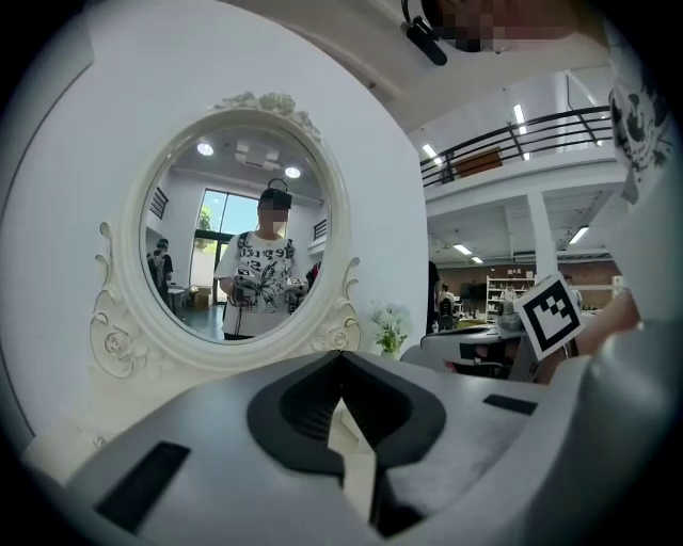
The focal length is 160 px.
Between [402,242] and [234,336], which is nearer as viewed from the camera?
[234,336]

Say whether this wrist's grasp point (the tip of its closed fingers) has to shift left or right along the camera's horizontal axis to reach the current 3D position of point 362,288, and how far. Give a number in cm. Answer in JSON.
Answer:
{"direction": "right", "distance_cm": 5.4}

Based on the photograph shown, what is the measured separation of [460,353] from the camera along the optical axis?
0.159 metres

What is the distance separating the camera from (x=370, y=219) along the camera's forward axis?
52.0 centimetres

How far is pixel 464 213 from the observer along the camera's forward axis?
2386 millimetres

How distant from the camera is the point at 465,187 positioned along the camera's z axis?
2.041 meters

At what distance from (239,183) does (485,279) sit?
23.302 feet

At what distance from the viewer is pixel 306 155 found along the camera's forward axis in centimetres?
38.4

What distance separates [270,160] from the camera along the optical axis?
1.139 feet

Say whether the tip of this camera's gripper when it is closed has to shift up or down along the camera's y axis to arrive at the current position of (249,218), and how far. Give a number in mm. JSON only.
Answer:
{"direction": "up", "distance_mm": 180}

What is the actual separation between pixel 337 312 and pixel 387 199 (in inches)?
18.78

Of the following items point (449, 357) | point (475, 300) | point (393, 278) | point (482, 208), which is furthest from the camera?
point (475, 300)

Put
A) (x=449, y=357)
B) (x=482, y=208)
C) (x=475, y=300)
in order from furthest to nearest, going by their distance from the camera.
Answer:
(x=475, y=300)
(x=482, y=208)
(x=449, y=357)

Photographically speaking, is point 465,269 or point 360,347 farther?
point 465,269

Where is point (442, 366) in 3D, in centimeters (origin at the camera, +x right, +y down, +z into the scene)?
(13.2, 12.4, 17.5)

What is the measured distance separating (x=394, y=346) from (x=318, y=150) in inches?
23.67

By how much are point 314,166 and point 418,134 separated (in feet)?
15.289

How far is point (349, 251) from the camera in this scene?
0.440 m

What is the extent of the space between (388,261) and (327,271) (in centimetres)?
27.0

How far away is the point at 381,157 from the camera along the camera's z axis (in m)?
0.594

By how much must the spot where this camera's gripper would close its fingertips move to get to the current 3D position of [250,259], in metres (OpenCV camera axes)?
(-0.212, -0.083, 0.223)

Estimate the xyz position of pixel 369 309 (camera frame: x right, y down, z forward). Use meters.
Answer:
(0.087, 0.116, 0.491)

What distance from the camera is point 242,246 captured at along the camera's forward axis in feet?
1.062

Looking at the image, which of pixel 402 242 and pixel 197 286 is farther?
pixel 402 242

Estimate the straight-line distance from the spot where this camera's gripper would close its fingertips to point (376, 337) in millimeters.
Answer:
380

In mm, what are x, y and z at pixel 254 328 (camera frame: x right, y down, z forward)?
(-194, 125, 323)

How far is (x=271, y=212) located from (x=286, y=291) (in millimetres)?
197
